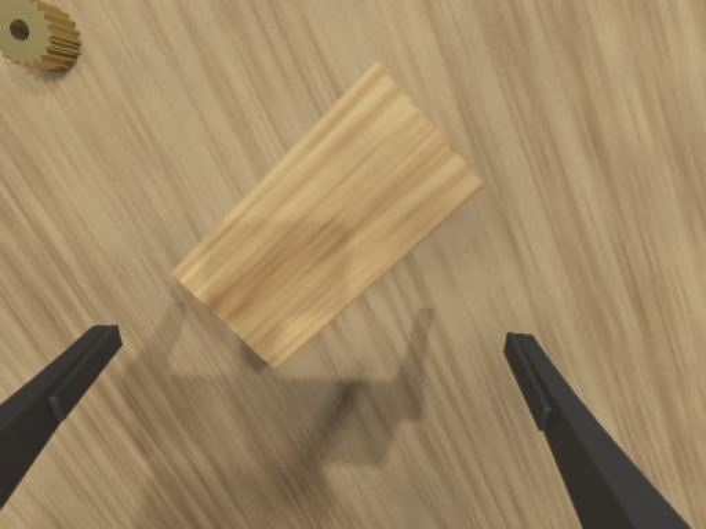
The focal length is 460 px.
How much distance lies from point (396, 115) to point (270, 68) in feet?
0.180

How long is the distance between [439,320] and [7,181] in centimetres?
17.6

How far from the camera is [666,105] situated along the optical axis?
0.157 metres

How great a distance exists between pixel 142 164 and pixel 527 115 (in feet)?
0.463

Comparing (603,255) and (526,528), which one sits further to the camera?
(526,528)

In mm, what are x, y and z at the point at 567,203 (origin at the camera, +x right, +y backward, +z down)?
(78, -168, -22)

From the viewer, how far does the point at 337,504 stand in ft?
0.694

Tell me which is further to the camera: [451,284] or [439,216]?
[451,284]

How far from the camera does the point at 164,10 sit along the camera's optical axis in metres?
0.158

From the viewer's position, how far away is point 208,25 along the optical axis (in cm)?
15.8

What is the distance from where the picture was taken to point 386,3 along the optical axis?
15.3 centimetres

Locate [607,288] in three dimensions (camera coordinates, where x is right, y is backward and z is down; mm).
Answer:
(97, -176, 9)

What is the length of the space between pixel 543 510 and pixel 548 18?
0.656 ft

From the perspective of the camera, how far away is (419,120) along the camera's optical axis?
13.5 cm

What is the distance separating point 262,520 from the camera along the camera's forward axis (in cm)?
21.7

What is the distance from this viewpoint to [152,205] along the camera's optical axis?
177 millimetres

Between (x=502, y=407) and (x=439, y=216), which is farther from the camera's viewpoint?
(x=502, y=407)

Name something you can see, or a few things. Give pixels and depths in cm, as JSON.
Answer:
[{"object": "block", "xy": [328, 219], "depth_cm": 14.5}, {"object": "gear", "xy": [46, 35], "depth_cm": 14.7}]
